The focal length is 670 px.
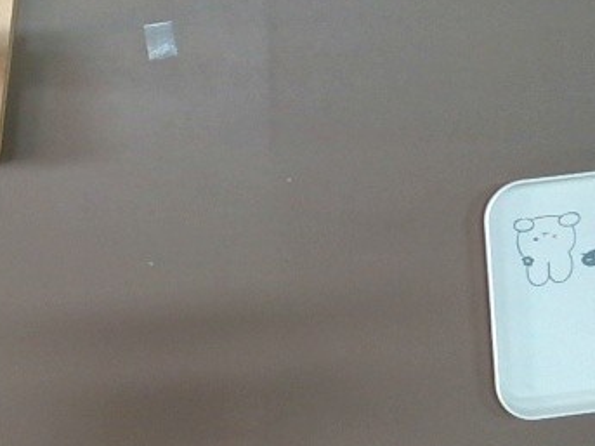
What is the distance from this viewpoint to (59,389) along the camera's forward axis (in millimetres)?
578

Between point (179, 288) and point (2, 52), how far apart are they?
0.819 ft

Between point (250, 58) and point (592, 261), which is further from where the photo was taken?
point (592, 261)

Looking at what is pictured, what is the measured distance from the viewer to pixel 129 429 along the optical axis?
1.933 ft

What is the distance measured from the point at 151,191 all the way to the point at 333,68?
0.19 metres

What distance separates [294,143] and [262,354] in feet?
0.62

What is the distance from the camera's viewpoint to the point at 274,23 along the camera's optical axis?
1.899 feet

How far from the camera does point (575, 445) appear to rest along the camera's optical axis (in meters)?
0.65

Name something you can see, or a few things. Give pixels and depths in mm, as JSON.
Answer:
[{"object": "small scrap", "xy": [162, 40], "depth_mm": 567}]

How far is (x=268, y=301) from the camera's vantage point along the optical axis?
0.60 meters

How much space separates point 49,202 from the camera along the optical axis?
565 millimetres

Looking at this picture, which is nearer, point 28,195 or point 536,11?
point 28,195

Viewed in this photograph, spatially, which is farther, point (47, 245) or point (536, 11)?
point (536, 11)

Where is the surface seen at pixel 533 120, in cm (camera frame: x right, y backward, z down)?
(20.3, -61.6, -8.8)

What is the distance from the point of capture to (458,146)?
0.61 metres

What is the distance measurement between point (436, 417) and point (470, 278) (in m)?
0.13

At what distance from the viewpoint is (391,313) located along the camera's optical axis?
61.3cm

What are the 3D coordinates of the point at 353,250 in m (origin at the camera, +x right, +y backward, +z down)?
(0.047, -0.604, 0.025)
